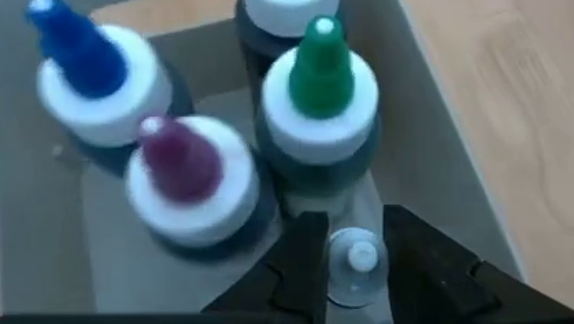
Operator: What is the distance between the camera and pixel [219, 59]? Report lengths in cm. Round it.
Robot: About 20 cm.
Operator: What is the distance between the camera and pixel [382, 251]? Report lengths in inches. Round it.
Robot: About 4 in.
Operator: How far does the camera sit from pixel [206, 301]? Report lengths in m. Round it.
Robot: About 0.18 m.
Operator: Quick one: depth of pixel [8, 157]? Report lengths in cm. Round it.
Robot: About 15 cm.
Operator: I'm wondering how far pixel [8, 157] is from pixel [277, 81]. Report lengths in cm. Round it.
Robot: About 11 cm.
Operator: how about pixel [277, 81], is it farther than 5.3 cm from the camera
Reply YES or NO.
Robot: YES.
